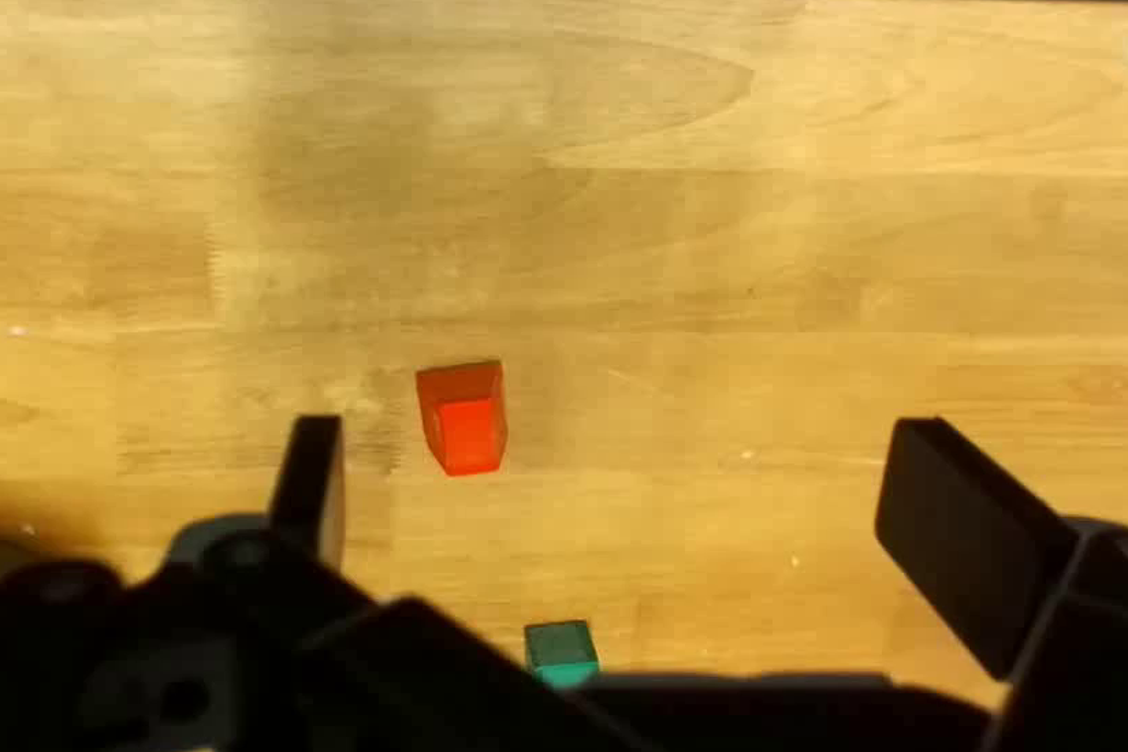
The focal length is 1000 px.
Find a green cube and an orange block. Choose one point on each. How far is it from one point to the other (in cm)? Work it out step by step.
Green cube: pixel (558, 640), depth ~ 52.7 cm
Orange block: pixel (461, 391), depth ~ 44.7 cm
Gap in the image plane ~ 14.2 cm
Depth gap = 52.7 - 44.7 = 8.0 cm
Straight-line distance = sqrt(gap in the image plane**2 + depth gap**2) = sqrt(14.2**2 + 8.0**2) = 16.3 cm
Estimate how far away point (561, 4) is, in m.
0.401
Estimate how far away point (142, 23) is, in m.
0.393
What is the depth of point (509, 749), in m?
0.077
